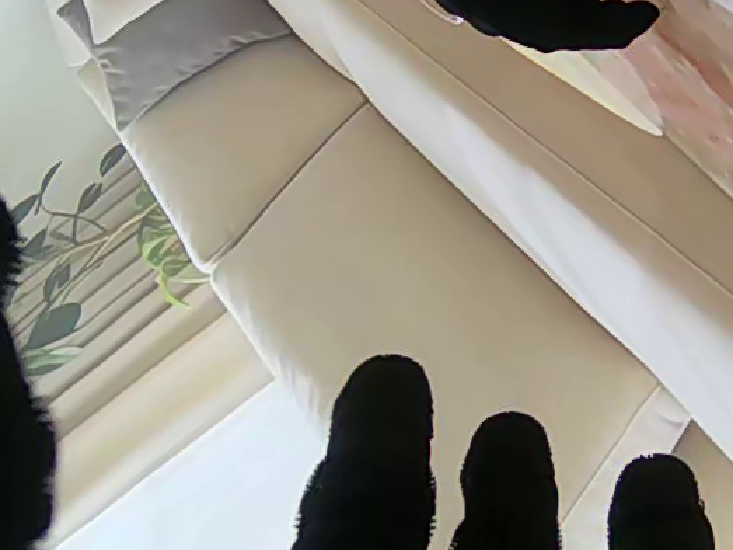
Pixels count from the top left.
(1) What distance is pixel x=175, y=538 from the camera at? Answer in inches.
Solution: Approx. 23.4 in.
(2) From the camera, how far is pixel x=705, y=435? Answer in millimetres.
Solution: Approx. 487 mm.
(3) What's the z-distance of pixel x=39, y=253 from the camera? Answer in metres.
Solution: Approx. 0.783 m.
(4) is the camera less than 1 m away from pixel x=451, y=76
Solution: Yes.
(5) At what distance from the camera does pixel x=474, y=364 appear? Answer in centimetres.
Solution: Approx. 57.1 cm.
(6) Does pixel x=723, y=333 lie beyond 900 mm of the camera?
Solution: No.
